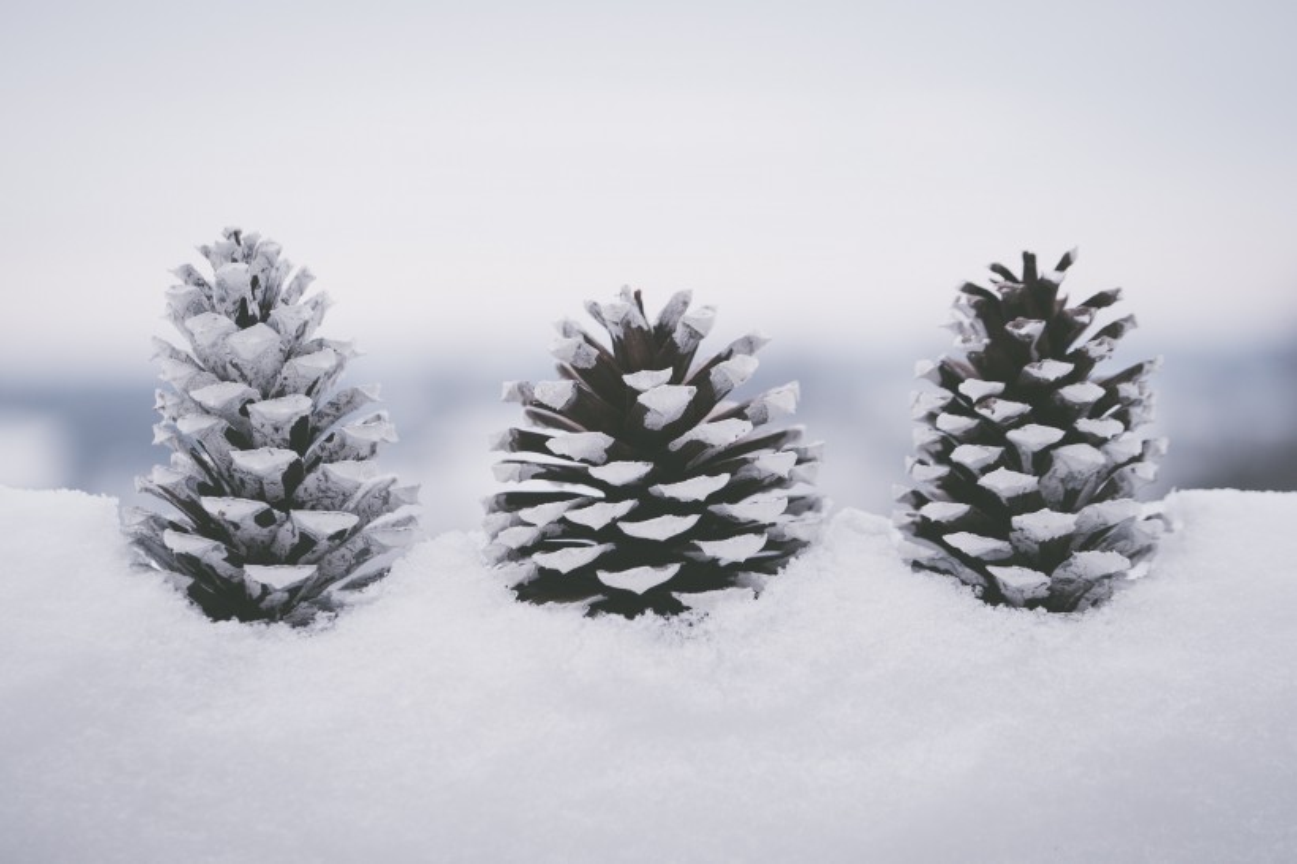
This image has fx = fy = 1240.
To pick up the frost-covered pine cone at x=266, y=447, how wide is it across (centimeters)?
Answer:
Roughly 5.3 cm.
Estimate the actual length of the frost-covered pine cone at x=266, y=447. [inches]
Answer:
Roughly 3.2 in.
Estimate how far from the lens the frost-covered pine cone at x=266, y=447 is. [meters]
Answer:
Roughly 0.252 m.
